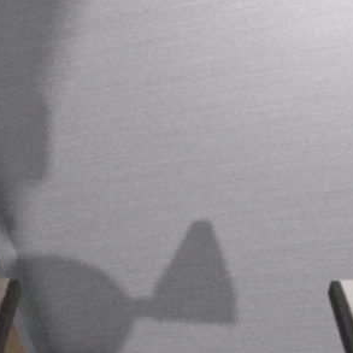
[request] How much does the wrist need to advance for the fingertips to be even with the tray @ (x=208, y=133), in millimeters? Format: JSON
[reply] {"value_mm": 102}
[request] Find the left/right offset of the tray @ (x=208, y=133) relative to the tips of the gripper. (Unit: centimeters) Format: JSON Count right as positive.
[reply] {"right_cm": 1.4}
